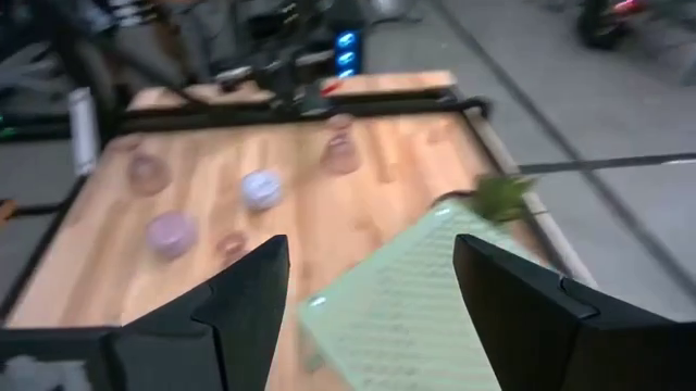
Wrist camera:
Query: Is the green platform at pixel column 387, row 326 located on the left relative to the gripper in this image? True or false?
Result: false
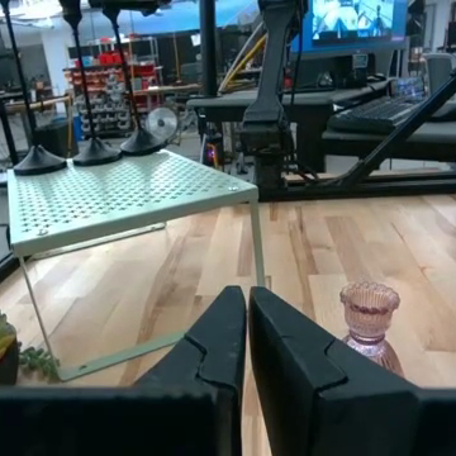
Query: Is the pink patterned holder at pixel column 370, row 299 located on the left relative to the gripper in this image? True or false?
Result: false
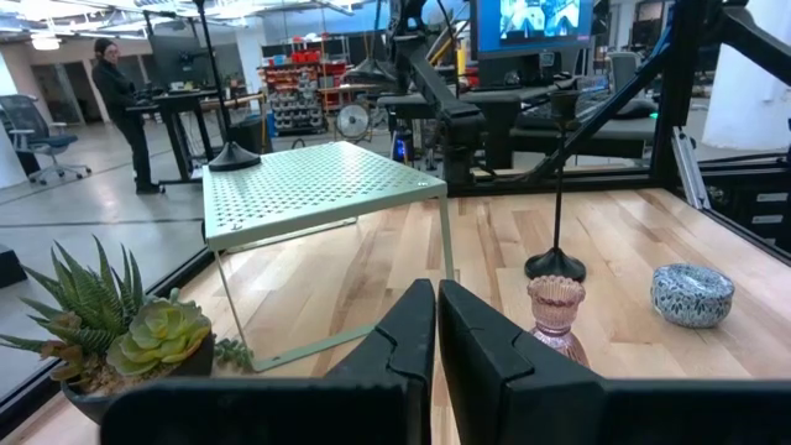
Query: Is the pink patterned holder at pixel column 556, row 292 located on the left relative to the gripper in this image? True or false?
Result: false
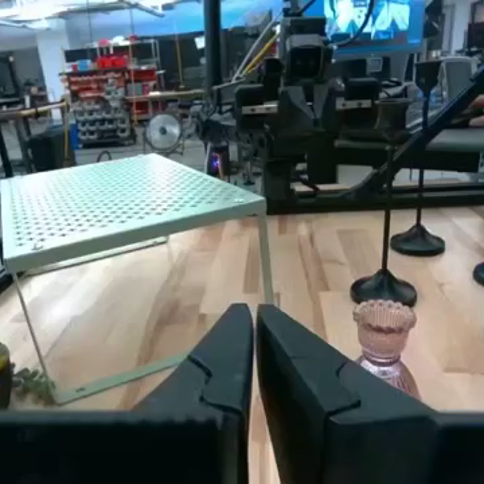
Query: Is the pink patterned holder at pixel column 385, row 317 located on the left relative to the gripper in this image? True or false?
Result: false
